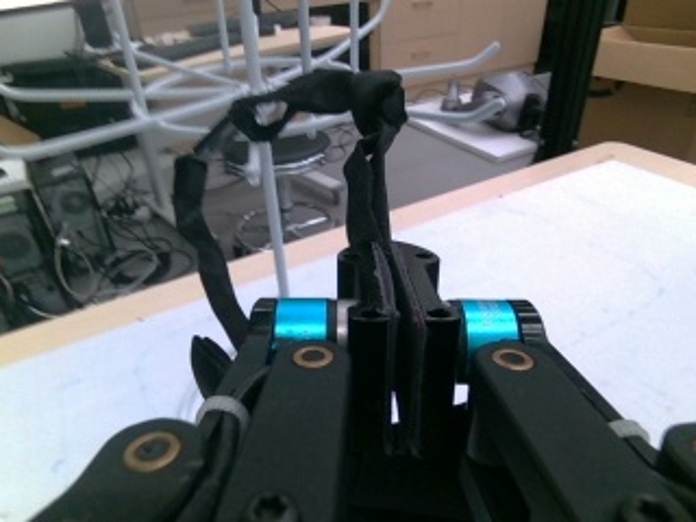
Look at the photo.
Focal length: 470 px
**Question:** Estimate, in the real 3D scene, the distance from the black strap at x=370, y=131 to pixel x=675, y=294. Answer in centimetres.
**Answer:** 38.4

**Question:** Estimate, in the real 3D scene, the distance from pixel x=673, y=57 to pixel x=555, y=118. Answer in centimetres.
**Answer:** 63.9

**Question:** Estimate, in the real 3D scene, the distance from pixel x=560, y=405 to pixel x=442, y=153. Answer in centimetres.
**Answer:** 245.1

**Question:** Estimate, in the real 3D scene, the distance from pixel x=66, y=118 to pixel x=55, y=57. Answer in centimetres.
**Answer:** 36.4

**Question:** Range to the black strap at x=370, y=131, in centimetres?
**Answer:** 11.8

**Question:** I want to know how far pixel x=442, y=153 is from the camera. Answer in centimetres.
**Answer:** 240.5

